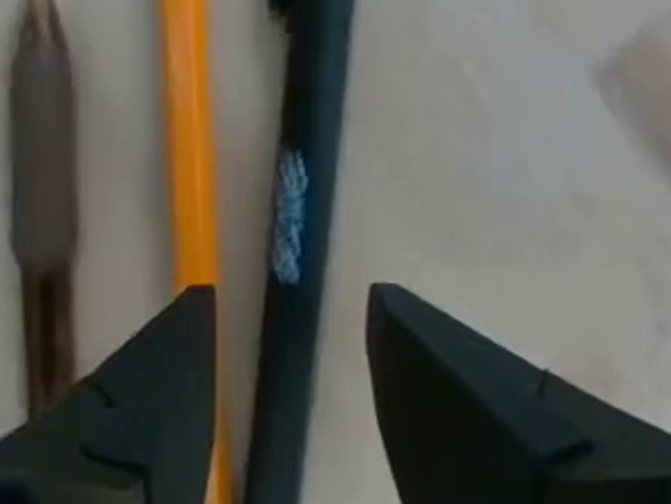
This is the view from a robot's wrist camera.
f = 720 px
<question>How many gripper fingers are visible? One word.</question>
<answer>Two</answer>
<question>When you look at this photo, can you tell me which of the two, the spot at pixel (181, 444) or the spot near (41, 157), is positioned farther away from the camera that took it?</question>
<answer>spot near (41, 157)</answer>
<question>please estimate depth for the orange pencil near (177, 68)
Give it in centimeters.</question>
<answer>11.6</answer>
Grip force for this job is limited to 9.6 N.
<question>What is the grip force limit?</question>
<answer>9.6 N</answer>
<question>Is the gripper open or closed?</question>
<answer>The gripper is open.</answer>
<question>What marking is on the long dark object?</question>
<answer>A light-blue scribbly patch</answer>
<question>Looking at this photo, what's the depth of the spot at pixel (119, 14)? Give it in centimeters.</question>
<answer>11.7</answer>
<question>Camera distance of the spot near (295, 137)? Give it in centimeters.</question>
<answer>11.6</answer>
